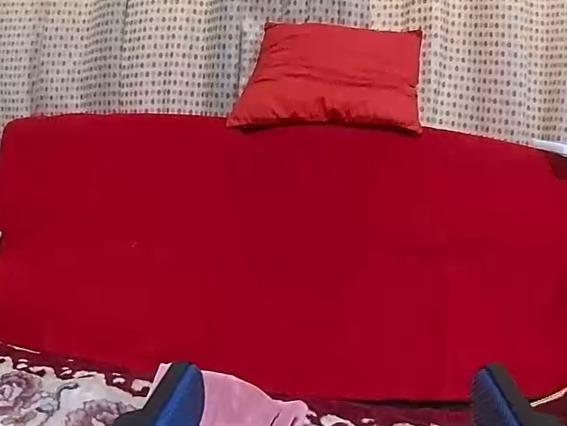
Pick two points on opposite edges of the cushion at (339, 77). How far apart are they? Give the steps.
Physical size ≈ 39.1 cm
Edges: (250, 74), (418, 81)
Size in pixels = sqrt((418 - 250)^2 + (81 - 74)^2) = 168 px
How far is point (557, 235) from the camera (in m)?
0.863
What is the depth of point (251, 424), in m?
0.480
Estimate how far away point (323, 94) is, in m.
0.936
